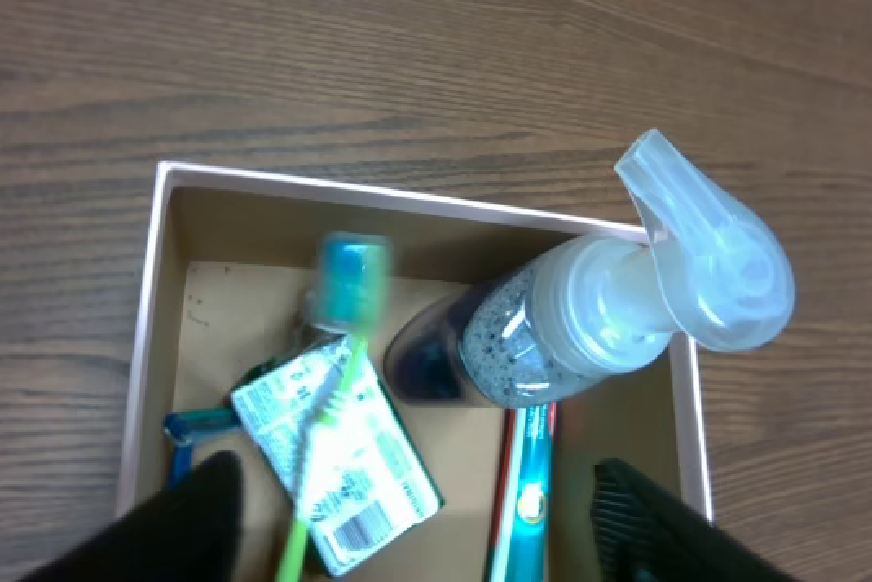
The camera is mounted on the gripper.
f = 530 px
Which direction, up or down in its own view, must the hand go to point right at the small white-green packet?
down
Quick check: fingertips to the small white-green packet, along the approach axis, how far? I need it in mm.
82
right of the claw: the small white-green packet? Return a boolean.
false
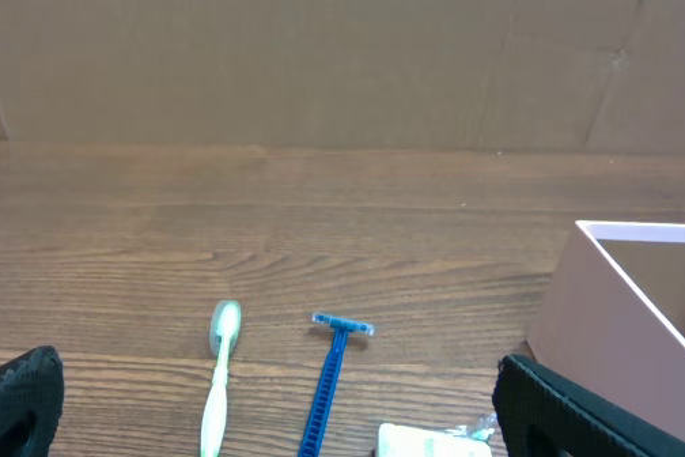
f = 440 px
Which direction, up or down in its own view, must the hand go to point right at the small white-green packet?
down
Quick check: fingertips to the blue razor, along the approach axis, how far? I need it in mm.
172
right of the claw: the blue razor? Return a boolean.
true
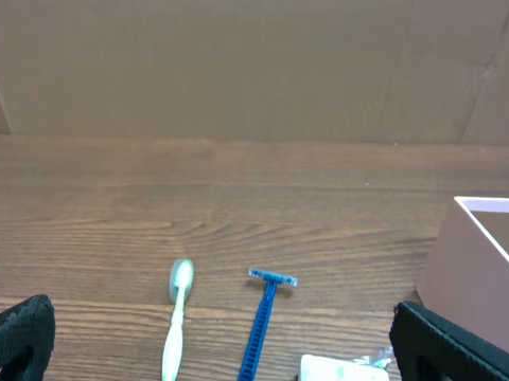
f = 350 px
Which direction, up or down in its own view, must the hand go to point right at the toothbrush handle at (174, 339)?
down
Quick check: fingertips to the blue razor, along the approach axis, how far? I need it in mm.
172
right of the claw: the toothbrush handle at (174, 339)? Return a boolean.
false
